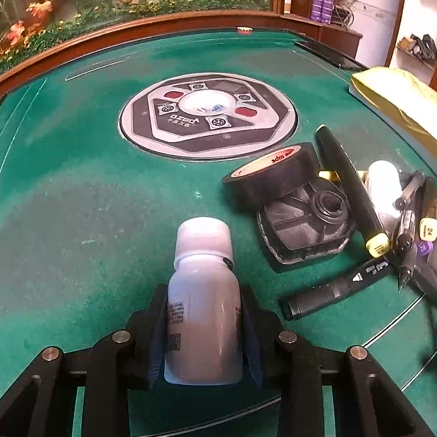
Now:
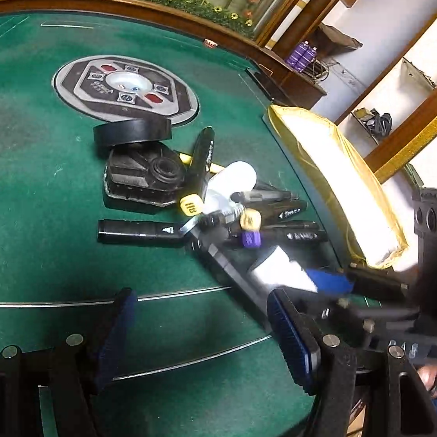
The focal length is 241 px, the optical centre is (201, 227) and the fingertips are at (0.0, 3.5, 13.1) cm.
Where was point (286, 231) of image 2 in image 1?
out of view
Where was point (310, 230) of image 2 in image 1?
out of view
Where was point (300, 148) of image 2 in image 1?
[404, 116]
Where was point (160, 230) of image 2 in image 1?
[350, 282]
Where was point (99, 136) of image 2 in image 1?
[241, 190]
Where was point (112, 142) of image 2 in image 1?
[268, 197]
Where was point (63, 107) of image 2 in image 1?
[155, 160]
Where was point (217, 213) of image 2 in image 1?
[401, 236]
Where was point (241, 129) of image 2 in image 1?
[343, 112]
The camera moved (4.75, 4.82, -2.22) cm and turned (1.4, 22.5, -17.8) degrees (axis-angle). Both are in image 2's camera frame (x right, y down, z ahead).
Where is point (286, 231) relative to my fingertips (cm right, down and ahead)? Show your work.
Same point in image 1: out of view, so can't triangulate
Depth by eye ≈ 21.8 cm
Right of the camera ≈ 8.0 cm
Down from the camera ≈ 0.3 cm
Offset = (right, down, depth) - fingertips = (8.0, 0.3, 21.8) - (0.0, 3.5, 13.1) = (8.0, -3.2, 8.7) cm
Between the fingers? no
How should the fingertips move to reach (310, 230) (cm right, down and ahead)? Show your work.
Same point in image 1: out of view, so can't triangulate
Depth by eye ≈ 24.1 cm
Right of the camera ≈ 11.7 cm
Down from the camera ≈ 0.3 cm
Offset = (right, down, depth) - fingertips = (11.7, 0.3, 24.1) - (0.0, 3.5, 13.1) = (11.7, -3.2, 11.0) cm
Between the fingers? no
